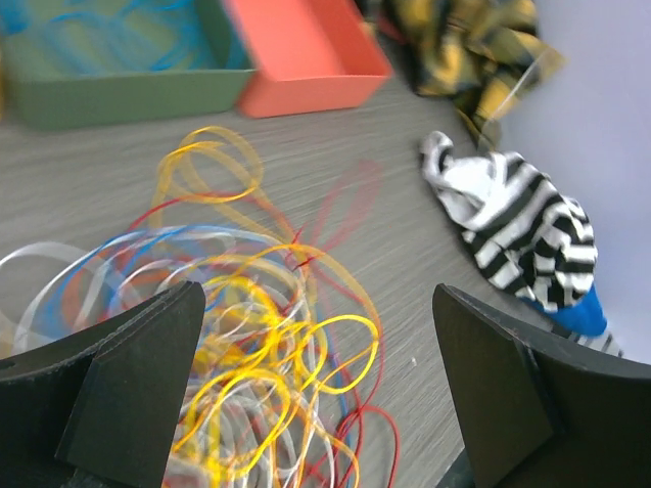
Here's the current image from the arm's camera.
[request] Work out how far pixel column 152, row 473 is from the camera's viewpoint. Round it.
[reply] About 0.11 meters.
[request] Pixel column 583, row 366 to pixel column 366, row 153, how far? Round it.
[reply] About 0.43 meters.
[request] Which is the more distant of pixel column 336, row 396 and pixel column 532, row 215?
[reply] Pixel column 532, row 215.
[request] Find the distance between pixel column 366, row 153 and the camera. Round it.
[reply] About 0.48 meters.
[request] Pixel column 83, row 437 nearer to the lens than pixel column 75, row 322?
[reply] Yes.
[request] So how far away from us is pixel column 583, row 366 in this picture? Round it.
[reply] About 0.07 meters.
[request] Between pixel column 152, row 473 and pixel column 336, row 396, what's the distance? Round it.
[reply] About 0.24 meters.
